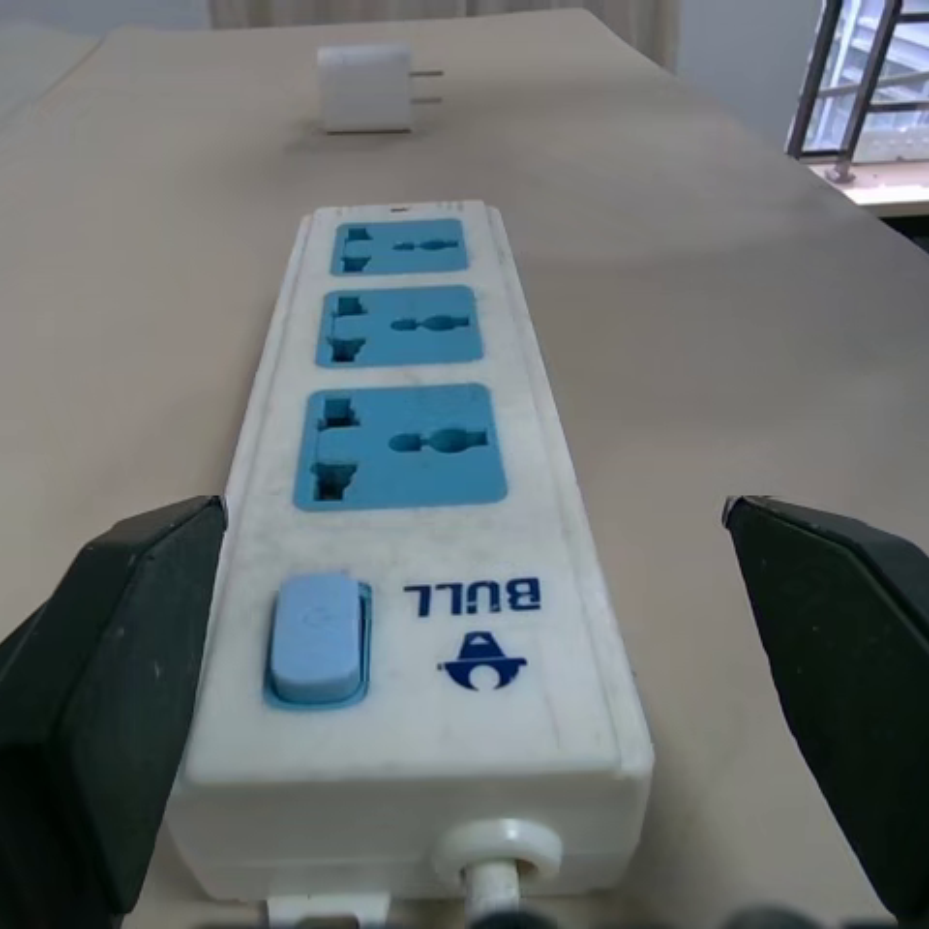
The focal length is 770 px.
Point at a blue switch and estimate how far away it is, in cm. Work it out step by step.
Position in the image: (316, 635)
Endpoints: (269, 640), (370, 640)
Apparent size = 370 − 269 = 101 px
Real size ≈ 1.3 cm
Depth = focal length × real size / apparent size = 770 × 1.3 / 101 = 9.9 cm
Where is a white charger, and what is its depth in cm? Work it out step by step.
Position in the image: (364, 89)
Endpoints: (320, 89), (415, 87)
Apparent size = √((415 − 320)² + (89 − 87)²) = 95 px
Real size ≈ 4.6 cm
Depth = focal length × real size / apparent size = 770 × 4.6 / 95 = 37.3 cm
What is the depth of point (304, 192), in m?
0.320
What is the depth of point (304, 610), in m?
0.099
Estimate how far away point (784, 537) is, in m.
0.087
